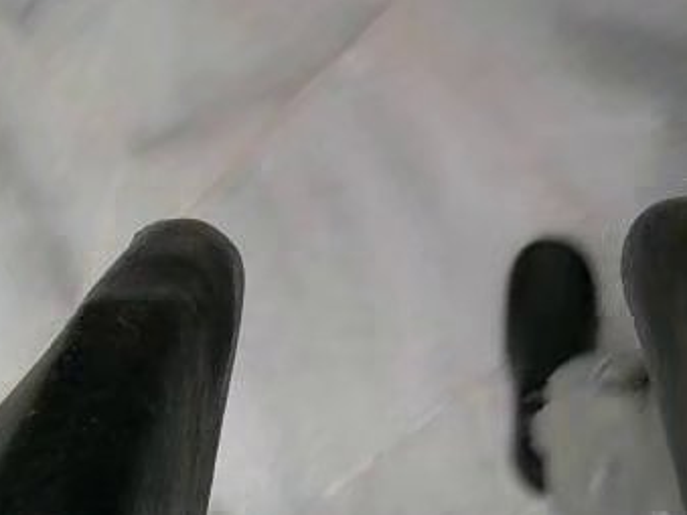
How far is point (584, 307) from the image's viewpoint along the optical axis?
0.606 meters

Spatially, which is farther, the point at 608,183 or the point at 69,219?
the point at 69,219

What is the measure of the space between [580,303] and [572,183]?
0.091 metres

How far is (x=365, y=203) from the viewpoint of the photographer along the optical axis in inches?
25.43

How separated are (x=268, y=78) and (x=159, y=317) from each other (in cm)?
60.1

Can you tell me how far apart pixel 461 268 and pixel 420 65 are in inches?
6.33

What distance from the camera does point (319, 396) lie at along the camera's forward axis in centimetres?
65.8

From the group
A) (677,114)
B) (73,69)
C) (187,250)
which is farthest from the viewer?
(73,69)

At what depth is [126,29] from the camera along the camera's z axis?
26.55 inches

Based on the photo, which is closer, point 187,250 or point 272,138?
point 187,250

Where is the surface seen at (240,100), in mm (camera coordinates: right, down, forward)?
(-82, -126, 660)

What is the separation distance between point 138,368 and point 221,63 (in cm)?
62.0

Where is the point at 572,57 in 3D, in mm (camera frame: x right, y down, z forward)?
(175, -152, 614)

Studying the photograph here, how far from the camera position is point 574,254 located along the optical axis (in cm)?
61.4

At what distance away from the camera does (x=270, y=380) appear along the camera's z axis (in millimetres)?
665

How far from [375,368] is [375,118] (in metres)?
0.195

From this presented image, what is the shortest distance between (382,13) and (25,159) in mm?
322

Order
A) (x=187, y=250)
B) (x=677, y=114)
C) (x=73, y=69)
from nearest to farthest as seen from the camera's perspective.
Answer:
(x=187, y=250), (x=677, y=114), (x=73, y=69)

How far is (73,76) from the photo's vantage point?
686 mm

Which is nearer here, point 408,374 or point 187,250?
point 187,250

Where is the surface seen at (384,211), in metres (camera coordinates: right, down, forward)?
(0.032, -0.036, 0.644)

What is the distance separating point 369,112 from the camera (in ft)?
2.106

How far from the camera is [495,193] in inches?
24.74
